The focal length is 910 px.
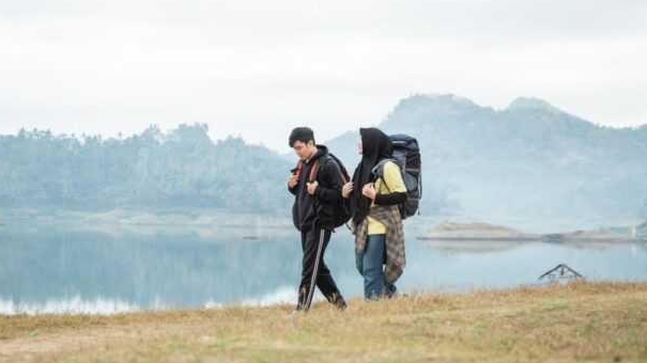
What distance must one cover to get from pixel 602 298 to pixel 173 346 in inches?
209

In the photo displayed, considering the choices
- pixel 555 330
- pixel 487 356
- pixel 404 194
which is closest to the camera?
pixel 487 356

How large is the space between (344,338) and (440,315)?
64.9 inches

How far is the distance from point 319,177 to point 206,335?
8.28 feet

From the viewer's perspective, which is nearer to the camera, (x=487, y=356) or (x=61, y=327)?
(x=487, y=356)

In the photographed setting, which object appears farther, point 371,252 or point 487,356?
point 371,252

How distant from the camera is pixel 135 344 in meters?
7.72

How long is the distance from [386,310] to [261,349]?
8.98 feet

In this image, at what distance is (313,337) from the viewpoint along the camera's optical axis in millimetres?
7538

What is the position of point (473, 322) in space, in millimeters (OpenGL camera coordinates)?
(1382, -1309, -8427)

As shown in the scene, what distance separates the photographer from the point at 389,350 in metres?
6.77

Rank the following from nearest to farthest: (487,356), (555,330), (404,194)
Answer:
1. (487,356)
2. (555,330)
3. (404,194)

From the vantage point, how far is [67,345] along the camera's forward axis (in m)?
9.18

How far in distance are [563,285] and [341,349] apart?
263 inches

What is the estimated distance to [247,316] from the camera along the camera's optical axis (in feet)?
35.5

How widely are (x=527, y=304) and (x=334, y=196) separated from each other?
2381mm

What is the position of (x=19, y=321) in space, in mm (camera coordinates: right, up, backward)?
(-3796, -1758, -11271)

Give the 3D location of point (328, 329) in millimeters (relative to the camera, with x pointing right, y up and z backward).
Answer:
(47, -1313, -8061)

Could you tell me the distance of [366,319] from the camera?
27.9ft

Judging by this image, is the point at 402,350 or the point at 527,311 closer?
the point at 402,350

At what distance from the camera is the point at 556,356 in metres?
6.74

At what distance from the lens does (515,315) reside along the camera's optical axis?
877 centimetres

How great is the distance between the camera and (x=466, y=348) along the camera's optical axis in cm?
724
